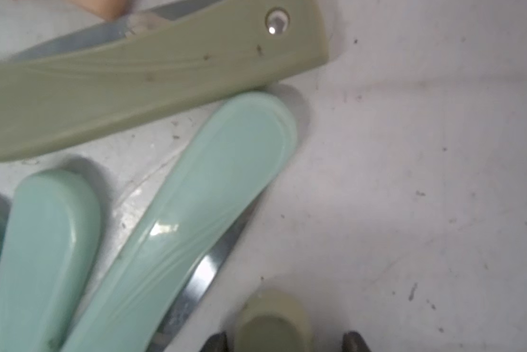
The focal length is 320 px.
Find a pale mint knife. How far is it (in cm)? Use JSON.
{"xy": [237, 153], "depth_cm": 8.0}
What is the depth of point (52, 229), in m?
0.082
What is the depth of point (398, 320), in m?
0.092
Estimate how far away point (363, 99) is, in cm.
8.5
